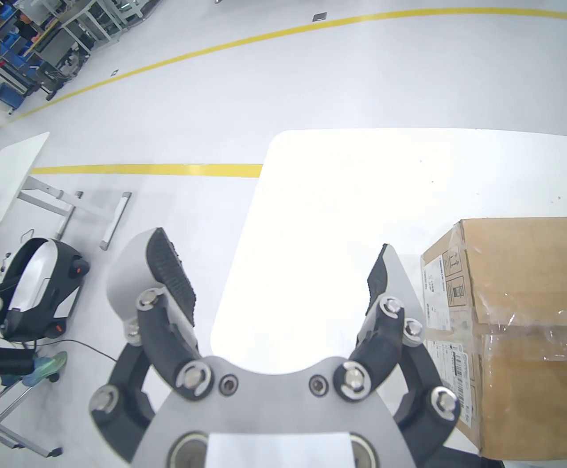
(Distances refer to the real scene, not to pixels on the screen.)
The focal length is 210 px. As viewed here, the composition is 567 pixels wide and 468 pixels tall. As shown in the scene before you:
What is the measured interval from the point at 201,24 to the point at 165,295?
346.5cm

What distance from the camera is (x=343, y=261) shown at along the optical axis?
1.387 ft

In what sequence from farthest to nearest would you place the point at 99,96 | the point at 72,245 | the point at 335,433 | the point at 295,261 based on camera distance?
the point at 99,96 → the point at 72,245 → the point at 295,261 → the point at 335,433

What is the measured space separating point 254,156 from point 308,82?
2.300 feet

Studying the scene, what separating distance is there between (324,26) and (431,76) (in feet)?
3.429

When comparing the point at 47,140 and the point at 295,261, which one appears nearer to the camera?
the point at 295,261

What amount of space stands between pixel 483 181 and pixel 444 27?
1.852m

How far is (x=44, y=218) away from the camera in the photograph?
6.305 feet

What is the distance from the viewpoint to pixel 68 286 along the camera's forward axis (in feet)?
4.440

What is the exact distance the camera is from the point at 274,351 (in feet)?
1.327

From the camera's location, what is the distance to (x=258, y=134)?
1.475 m

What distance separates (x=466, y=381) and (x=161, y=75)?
307.0cm

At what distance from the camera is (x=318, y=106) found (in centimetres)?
140.1

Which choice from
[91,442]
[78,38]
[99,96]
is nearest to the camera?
[91,442]

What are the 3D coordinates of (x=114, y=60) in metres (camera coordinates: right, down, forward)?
(-2.271, -2.472, 2.732)

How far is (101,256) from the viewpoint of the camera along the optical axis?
1530 millimetres

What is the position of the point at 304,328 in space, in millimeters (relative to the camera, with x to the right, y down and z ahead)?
(53, 175, 402)

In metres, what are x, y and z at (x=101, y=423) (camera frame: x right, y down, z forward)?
(-0.055, 0.059, 0.060)

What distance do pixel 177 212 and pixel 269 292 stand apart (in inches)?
48.74

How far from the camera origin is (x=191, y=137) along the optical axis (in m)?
1.674

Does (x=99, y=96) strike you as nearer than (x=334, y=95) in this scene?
No

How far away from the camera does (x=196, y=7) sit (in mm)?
2533
